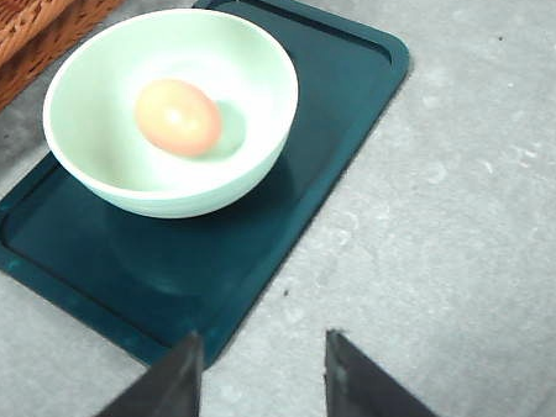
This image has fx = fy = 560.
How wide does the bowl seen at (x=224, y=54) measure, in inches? Approximately 5.1 inches.
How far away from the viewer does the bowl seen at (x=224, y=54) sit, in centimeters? I'd estimate 33.4 centimeters.
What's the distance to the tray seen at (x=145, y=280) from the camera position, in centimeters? Depth: 30.6 centimeters.
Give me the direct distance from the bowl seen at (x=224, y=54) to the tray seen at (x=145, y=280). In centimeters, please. Roughly 14.1 centimeters in a straight line.
